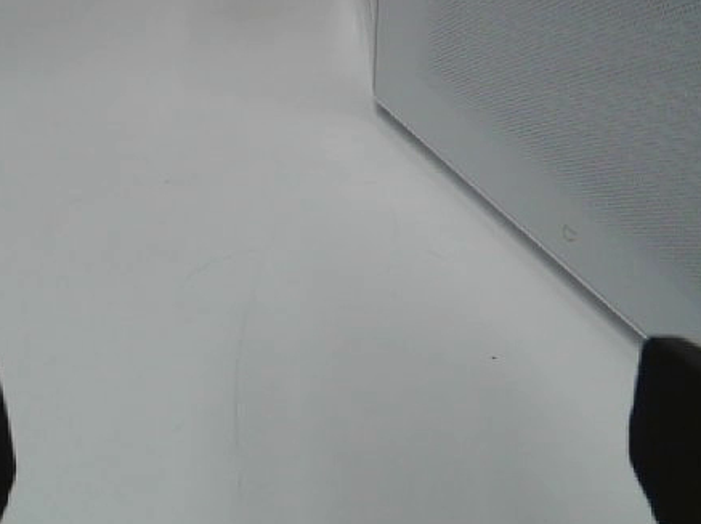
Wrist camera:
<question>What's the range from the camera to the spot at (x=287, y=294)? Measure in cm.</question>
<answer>45.0 centimeters</answer>
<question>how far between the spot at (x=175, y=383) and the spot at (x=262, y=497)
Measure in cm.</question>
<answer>7.9 centimeters</answer>
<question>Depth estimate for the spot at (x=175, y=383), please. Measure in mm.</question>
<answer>412 millimeters</answer>
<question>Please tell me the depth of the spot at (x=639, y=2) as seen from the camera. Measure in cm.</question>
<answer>32.3 centimeters</answer>
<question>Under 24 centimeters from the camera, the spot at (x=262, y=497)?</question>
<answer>no</answer>
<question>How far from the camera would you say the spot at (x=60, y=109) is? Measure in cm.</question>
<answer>55.9 centimeters</answer>
